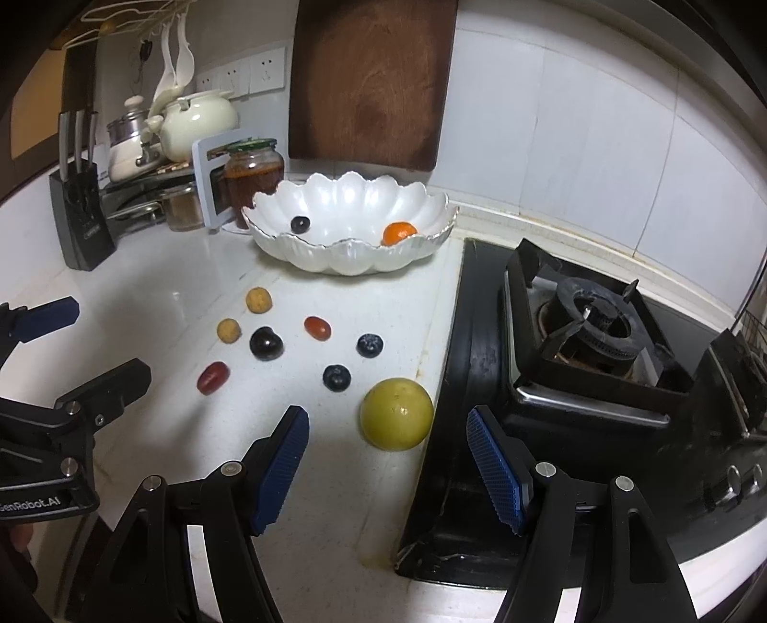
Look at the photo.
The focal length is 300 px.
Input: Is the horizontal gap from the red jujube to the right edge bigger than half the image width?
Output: Yes
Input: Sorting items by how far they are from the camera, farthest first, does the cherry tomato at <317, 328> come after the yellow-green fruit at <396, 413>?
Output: No
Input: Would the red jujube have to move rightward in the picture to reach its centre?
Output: Yes
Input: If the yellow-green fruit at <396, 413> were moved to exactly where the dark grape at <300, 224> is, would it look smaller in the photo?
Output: Yes
